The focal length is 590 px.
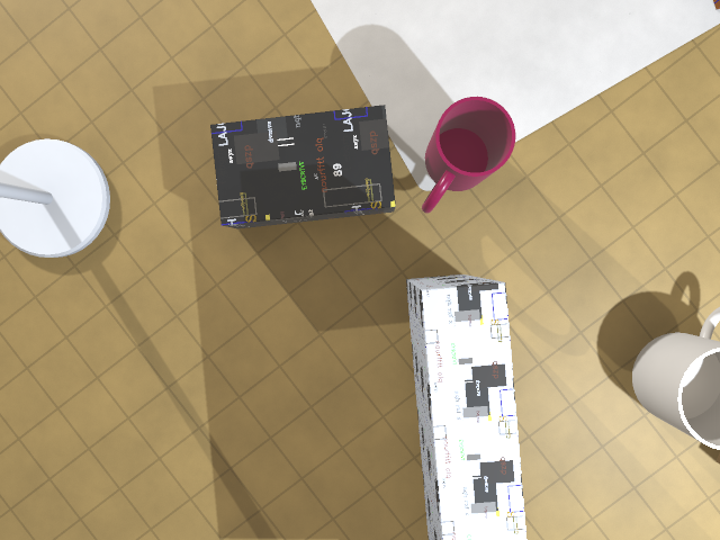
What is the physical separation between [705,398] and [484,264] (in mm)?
257

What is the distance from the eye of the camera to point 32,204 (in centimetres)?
59.9

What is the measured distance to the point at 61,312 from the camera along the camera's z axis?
0.615m

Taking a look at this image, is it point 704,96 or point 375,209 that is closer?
point 375,209

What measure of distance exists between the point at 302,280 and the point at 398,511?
0.840 feet

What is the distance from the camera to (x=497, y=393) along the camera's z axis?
0.401 metres

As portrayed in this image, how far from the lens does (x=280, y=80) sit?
0.604 m

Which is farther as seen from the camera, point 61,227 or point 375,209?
point 61,227

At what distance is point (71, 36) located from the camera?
1.998ft

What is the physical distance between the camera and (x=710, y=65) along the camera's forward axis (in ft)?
1.939

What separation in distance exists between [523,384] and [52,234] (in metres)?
0.500

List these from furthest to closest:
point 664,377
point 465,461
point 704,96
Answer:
1. point 704,96
2. point 664,377
3. point 465,461

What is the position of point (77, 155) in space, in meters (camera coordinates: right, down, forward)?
(-0.284, -0.115, 0.597)

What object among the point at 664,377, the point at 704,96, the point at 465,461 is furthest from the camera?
the point at 704,96

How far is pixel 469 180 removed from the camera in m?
0.516

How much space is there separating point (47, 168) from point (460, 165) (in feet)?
1.361

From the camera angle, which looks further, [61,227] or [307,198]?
[61,227]

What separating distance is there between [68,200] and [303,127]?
0.257 m

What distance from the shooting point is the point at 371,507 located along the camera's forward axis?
61.0 cm

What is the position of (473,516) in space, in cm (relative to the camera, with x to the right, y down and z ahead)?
(7.7, 16.8, 40.4)

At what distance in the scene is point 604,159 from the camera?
59.6cm

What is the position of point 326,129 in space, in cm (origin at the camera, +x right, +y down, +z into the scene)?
(-3.0, -12.7, 53.7)

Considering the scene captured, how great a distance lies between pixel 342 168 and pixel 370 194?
0.035 meters
